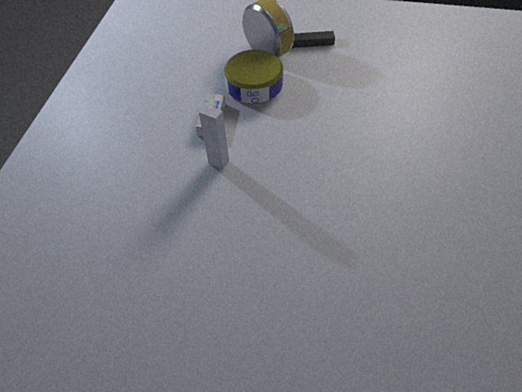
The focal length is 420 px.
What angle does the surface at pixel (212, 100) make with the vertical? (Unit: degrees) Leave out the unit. 90
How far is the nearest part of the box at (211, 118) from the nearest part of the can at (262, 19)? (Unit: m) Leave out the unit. 0.188
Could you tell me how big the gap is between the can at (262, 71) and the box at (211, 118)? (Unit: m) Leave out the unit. 0.101
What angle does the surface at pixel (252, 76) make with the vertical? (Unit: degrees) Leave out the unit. 90
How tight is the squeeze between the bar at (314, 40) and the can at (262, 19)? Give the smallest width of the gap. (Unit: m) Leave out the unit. 0.014
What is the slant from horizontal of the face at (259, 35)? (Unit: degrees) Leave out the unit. 90
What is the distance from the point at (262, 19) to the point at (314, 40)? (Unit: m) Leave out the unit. 0.107
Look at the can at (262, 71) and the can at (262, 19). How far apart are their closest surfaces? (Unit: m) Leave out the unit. 0.005
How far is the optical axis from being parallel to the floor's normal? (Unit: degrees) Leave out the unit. 35
